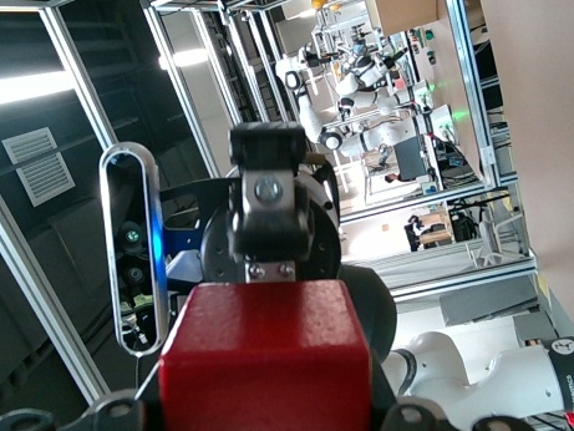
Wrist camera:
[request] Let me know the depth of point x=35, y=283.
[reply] 115.6 cm
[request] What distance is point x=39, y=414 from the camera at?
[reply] 12.0 cm
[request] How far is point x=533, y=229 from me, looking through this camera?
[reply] 135.3 cm
